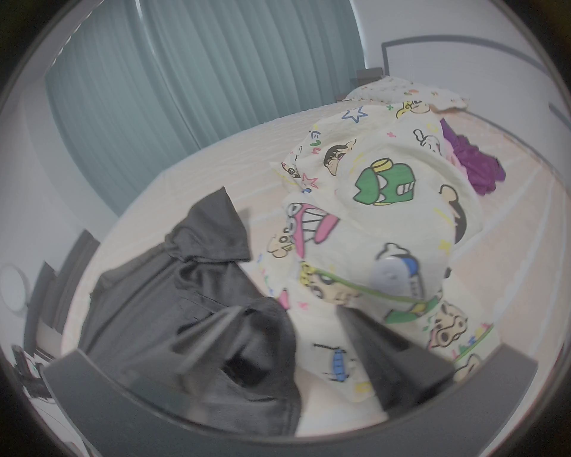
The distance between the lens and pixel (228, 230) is 0.18 meters.
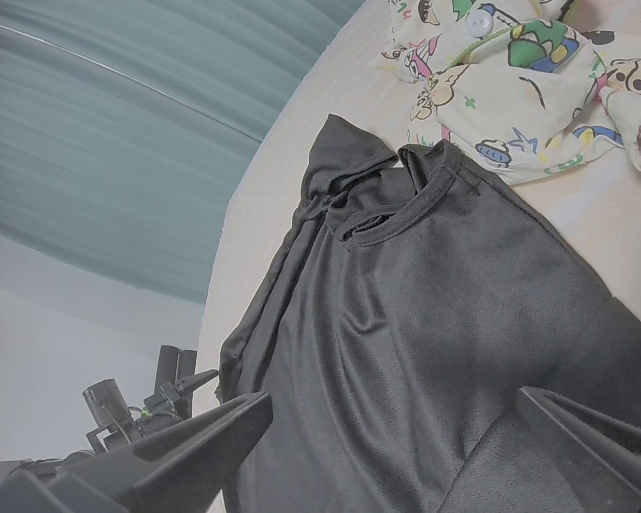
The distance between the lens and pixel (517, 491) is 0.07 meters.
